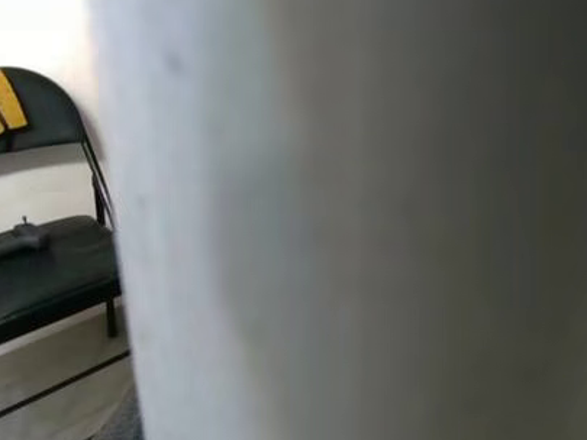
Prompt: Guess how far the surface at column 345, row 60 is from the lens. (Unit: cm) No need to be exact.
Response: 4 centimetres

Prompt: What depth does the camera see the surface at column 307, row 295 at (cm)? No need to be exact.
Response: 4 centimetres

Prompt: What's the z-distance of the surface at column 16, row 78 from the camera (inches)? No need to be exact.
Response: 44 inches

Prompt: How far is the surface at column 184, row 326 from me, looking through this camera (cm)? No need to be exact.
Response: 4 centimetres

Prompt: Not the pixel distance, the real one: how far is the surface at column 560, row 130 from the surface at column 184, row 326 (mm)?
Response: 29 millimetres

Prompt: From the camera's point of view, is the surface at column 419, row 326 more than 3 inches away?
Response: nope

